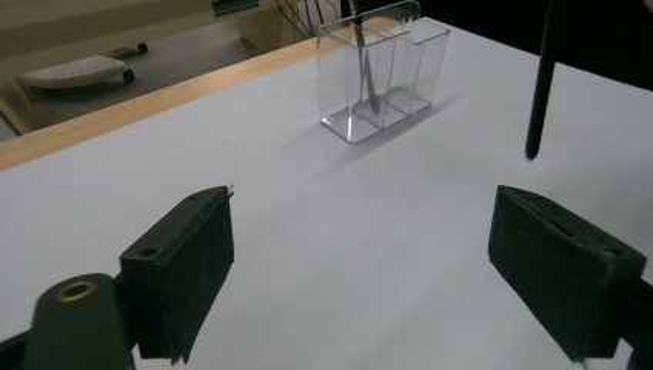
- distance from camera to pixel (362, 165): 319 mm
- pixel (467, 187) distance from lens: 296 mm
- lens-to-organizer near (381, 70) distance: 298 mm
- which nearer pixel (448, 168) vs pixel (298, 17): pixel (448, 168)
